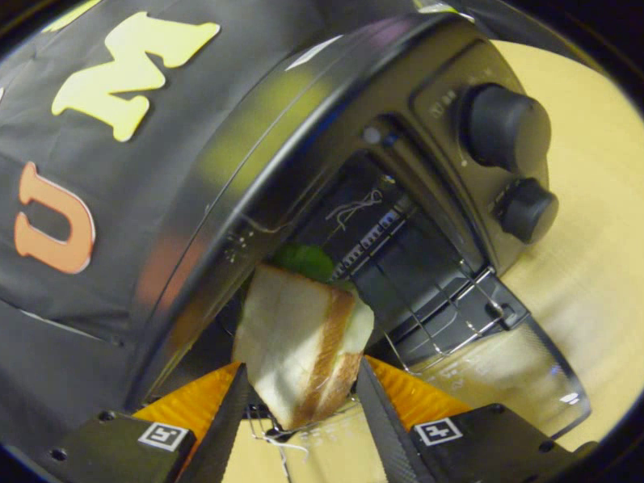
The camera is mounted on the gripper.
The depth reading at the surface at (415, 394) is 87 millimeters.
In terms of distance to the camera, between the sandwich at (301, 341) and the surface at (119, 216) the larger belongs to the surface at (119, 216).
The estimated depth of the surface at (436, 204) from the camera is 88 millimeters.
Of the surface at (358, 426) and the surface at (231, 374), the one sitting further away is the surface at (358, 426).
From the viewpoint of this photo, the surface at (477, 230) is 99 millimeters away.
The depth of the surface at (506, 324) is 113 millimeters.
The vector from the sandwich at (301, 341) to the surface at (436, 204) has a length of 97 millimeters.
